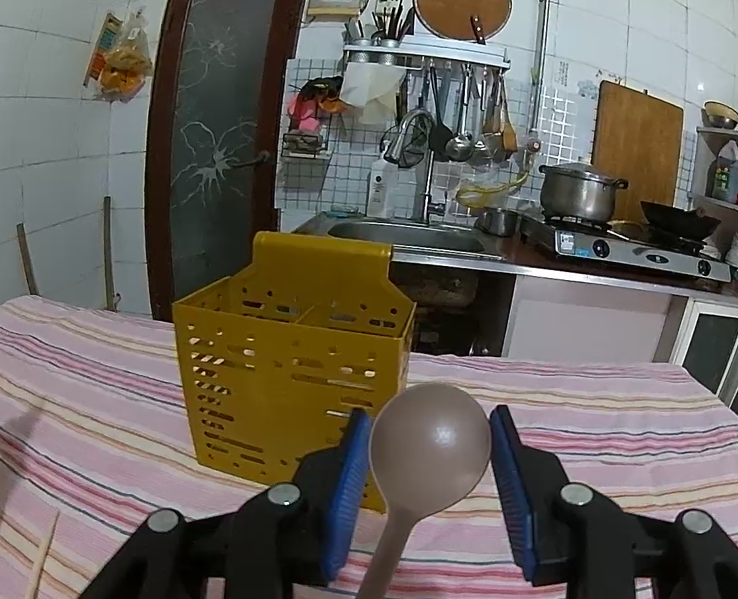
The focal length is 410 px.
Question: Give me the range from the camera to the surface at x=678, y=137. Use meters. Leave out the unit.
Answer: 1.28

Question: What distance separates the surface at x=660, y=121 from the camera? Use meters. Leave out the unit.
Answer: 1.28

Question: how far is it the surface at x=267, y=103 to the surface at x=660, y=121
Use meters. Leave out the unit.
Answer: 1.59

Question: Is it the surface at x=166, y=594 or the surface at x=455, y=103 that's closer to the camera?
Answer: surface at x=166, y=594

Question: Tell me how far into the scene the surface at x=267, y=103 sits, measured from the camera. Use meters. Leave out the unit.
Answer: 1.43

